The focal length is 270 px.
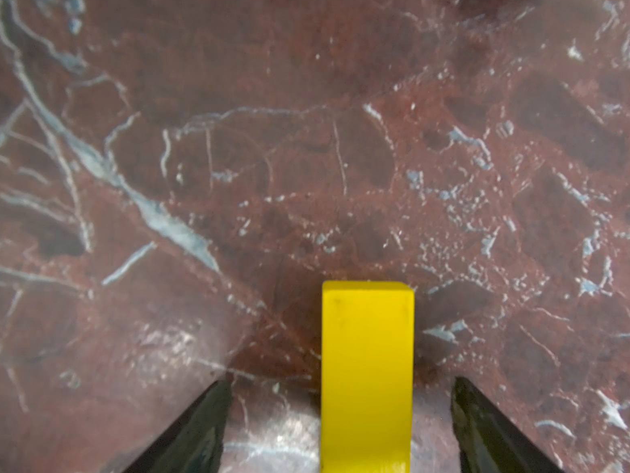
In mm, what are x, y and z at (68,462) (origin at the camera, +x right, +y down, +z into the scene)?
(-86, 74, 103)

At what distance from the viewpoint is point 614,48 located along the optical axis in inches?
3.74

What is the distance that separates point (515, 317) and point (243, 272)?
0.345 feet

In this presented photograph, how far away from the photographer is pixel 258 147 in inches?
3.89

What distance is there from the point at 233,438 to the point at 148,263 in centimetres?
6.6

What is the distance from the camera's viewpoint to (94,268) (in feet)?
0.332

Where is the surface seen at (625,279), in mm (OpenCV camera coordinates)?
(126, 16, 98)

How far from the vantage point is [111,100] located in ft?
0.325

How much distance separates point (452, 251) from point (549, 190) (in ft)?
0.147

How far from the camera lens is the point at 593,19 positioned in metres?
0.095

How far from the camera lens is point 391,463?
0.277 feet

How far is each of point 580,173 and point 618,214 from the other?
23 mm

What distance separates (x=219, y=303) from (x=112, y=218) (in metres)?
0.045

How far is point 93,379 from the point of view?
0.336ft

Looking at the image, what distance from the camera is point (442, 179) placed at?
9.8 cm

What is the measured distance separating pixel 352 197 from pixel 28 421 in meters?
0.134

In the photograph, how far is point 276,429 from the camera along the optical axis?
4.02 inches

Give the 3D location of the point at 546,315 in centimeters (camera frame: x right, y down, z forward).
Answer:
(9.2, 2.9, 9.9)
